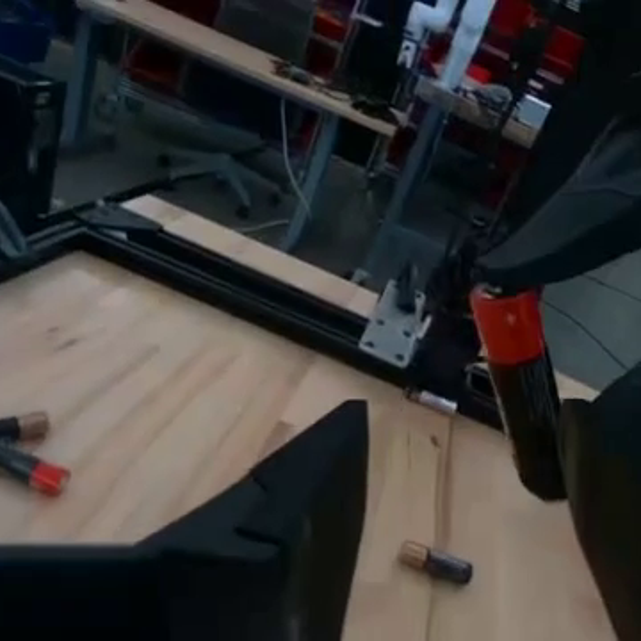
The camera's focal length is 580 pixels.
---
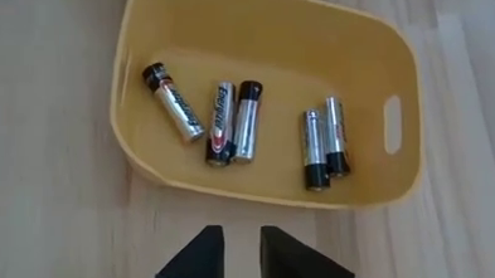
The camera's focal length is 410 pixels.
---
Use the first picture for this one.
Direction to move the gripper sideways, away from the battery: left.
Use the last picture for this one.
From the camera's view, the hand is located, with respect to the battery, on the right.
